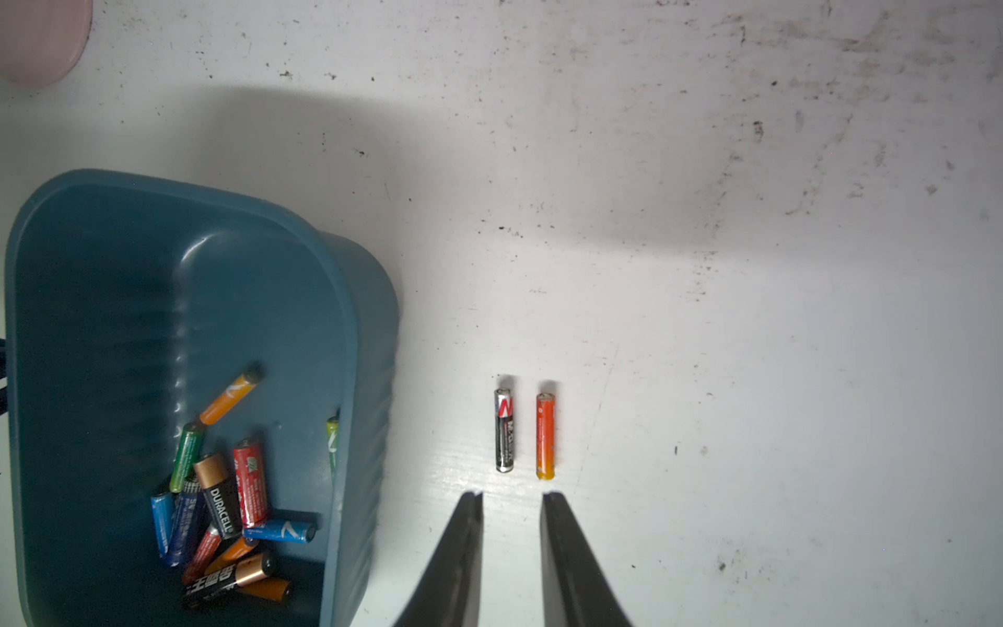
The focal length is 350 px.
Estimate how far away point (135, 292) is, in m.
0.19
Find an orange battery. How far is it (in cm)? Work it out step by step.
Position in the image: (545, 438)
Edges: (545, 393), (545, 479)
Size in the image = 479 - 393 = 86 px
Physical size ~ 4.5 cm
Distance = focal length * physical size / size in the image = 350 * 4.5 / 86 = 18.3 cm
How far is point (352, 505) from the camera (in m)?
0.15
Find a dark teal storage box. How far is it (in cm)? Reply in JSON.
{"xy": [107, 273], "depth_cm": 18.1}
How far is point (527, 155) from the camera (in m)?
0.18
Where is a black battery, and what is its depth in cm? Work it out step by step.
Position in the image: (505, 429)
Edges: (503, 388), (505, 472)
Size in the image = sqrt((505 - 503)**2 + (472 - 388)**2) = 84 px
Physical size ~ 4.4 cm
Distance = focal length * physical size / size in the image = 350 * 4.4 / 84 = 18.3 cm
